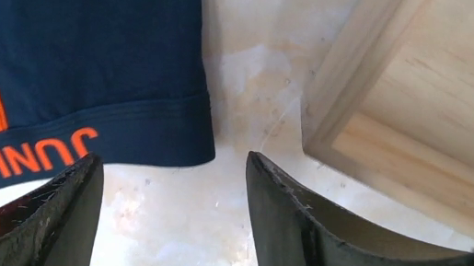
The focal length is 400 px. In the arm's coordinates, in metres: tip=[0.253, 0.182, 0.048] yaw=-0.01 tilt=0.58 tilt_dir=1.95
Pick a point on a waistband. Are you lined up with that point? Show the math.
Waistband: pixel (154, 133)
Spot straight below the gripper: (188, 137)
Gap right in the picture ≈ -0.016 m
Gap up in the picture ≈ 0.000 m
Picture right, in the arm's axes = (cos(yaw), sin(yaw)) = (cos(-0.01), sin(-0.01)) = (1.000, -0.010)
Picture up, in the arm's axes = (-sin(yaw), cos(yaw)) = (0.010, 1.000)
Move = gap right × picture right + gap up × picture up = -0.016 × (1.000, -0.010) + 0.000 × (0.010, 1.000) = (-0.016, 0.000) m
Target = tip + move = (0.253, 0.182) + (-0.016, 0.000) = (0.237, 0.182) m
Length of the move = √((-0.016)² + 0.000²) = 0.016 m
Lined up (within 0.02 m)? 0.016 < 0.02, so yes
